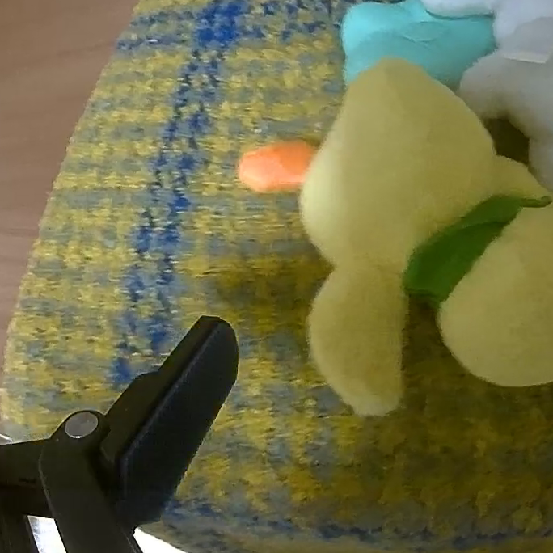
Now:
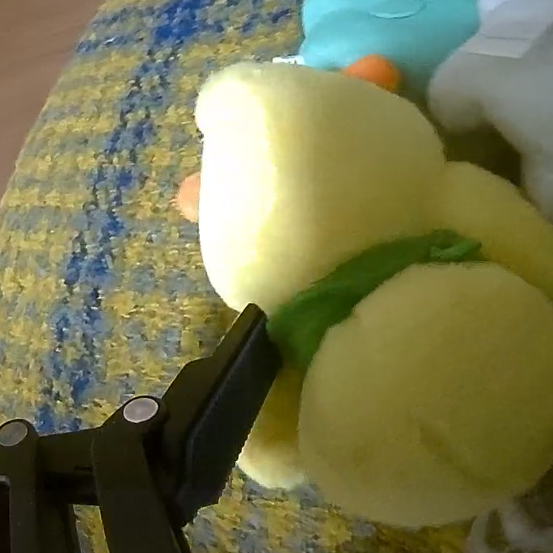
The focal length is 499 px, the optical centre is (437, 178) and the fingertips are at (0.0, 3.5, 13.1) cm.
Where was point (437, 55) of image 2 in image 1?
[461, 67]
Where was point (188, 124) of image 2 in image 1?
[243, 117]
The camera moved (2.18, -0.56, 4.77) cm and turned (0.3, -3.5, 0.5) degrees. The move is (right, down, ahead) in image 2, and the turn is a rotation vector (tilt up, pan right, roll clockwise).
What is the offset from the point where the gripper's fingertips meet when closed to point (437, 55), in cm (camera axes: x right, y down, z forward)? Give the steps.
Match in image 1: (461, 67)
Lens distortion: small
Without the rotation = (461, 67) rotated by (-0.3, 3.5, -0.5) degrees = (491, 69)
Parallax in x = 491 - 437 = 54 px
Pixels from centre = 491 - 437 = 54 px
Depth = (focal length * move right - pixels from centre * move ahead) / parallax = (499 * 2.18 - 54 * 4.77) / 54 = (1087.82 - 257.58) / 54 = 830.24 / 54 = 15.4 cm
Right of the camera = (x - centre x) * depth / focal length = (437 - 437) * 15.4 / 499 = 0.0 cm
Down from the camera = (y - centre y) * depth / focal length = (55 - 178) * 15.4 / 499 = -3.8 cm
Offset = (right, down, depth) - fingertips = (0.0, -3.8, 15.4) - (0.0, 3.5, 13.1) = (0.0, -7.3, 2.3) cm
Between the fingers? no
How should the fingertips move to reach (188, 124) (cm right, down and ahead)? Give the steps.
Match in image 1: (243, 117)
Lens distortion: too large to triangulate
Estimated depth: about 18.4 cm
Right of the camera: about -10.1 cm
Down from the camera: about -2.2 cm
Offset = (right, down, depth) - fingertips = (-10.1, -2.2, 18.4) - (0.0, 3.5, 13.1) = (-10.1, -5.7, 5.3) cm
Between the fingers? no
